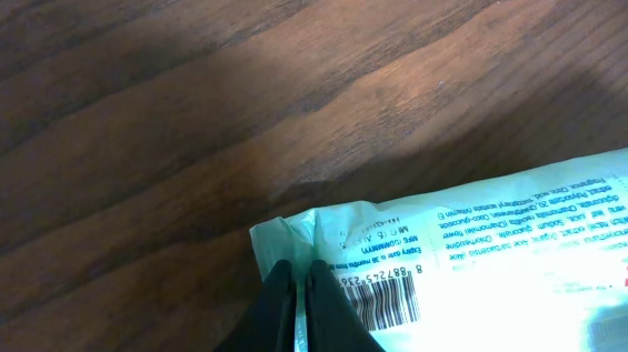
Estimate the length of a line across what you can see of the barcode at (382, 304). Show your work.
Actual span ≈ 1.0 cm
Endpoints: (377, 282), (388, 326)
Span in pixels = √((388 − 377)² + (326 − 282)²) = 45 px
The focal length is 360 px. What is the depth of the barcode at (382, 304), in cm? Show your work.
Distance = focal length × actual span / span in pixels = 360 × 1.0 / 45 = 8.0 cm
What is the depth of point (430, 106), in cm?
10.8
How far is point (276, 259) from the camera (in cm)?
8.9
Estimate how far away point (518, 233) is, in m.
0.083
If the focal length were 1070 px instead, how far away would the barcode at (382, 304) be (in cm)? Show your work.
Distance = focal length × actual span / span in pixels = 1070 × 1.0 / 45 = 23.8 cm
